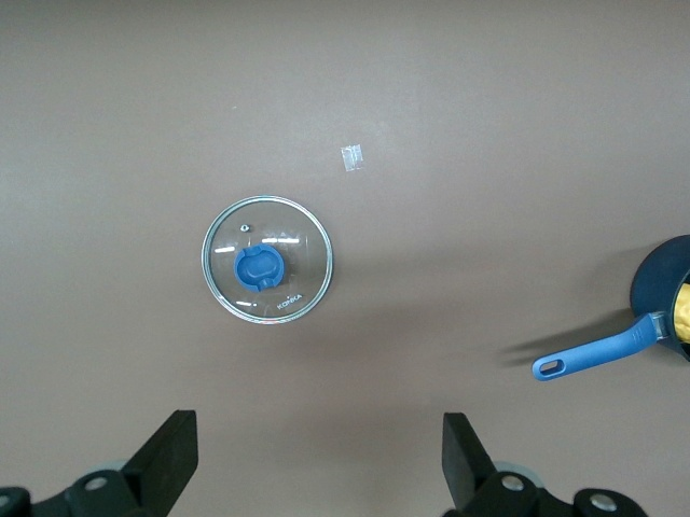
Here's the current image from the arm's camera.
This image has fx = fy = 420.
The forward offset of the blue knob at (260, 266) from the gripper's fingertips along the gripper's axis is 36 centimeters.
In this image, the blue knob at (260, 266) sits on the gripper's left.
